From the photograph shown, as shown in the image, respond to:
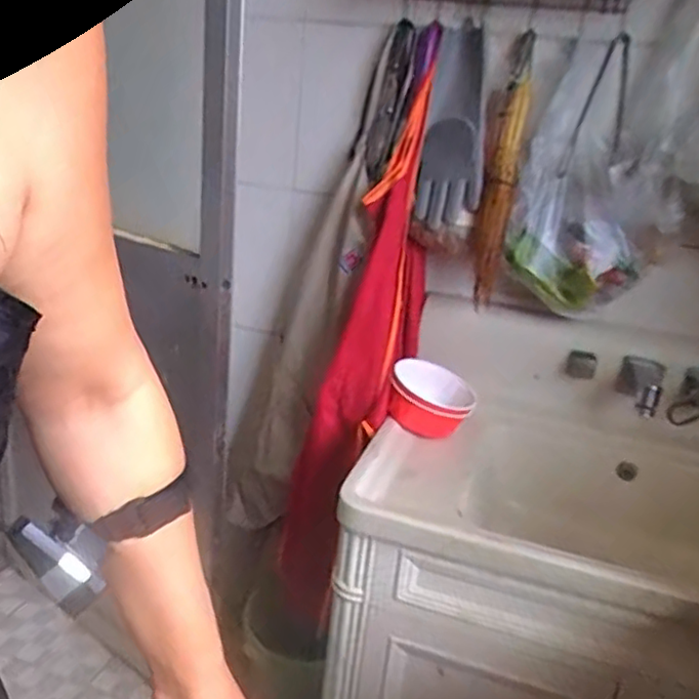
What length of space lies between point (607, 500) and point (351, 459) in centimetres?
45.1

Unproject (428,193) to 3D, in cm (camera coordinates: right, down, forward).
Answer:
(13.8, -27.2, 118.0)

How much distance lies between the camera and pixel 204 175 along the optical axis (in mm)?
1077

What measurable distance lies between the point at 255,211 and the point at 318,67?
12.18 inches

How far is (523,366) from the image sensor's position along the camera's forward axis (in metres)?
1.229

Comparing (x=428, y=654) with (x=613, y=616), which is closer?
(x=613, y=616)

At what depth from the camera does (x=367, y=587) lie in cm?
92.8

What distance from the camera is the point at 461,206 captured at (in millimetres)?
1153

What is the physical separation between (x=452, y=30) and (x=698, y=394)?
73.7cm

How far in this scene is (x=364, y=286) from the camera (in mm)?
1178

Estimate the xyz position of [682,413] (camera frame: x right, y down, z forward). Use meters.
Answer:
(0.532, 0.103, 1.083)

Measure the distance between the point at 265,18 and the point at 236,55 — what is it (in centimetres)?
37.3

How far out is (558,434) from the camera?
47.73 inches

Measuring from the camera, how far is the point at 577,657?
87.0 centimetres

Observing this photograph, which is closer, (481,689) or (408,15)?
(481,689)

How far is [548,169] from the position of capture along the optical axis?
3.758 feet

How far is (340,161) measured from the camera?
4.185ft

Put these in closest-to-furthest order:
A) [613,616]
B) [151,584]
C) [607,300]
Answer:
[151,584] < [613,616] < [607,300]

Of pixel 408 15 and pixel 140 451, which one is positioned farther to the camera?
pixel 408 15

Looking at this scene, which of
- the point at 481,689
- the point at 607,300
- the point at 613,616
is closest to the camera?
the point at 613,616

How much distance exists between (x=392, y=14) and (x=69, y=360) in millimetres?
1024

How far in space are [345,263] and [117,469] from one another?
2.744 ft

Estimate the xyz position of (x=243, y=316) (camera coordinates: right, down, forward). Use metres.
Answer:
(-0.225, -0.071, 1.436)
